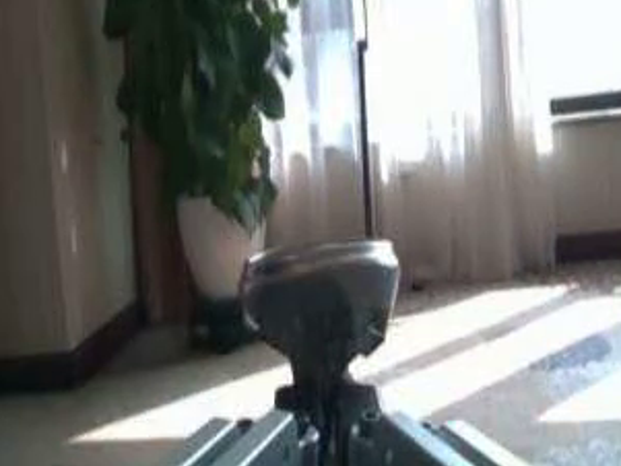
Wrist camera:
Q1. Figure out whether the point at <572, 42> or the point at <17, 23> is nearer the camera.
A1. The point at <17, 23>.

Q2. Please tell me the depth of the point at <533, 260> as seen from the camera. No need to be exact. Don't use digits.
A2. Two hundred eighty-six centimetres.

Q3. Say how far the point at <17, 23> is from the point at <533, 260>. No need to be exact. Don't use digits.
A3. Two hundred eleven centimetres.

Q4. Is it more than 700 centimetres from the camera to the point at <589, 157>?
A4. No.

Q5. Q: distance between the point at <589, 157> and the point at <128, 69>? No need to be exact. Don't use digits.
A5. One hundred ninety-two centimetres.

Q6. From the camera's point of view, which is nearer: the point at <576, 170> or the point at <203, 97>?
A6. The point at <203, 97>.

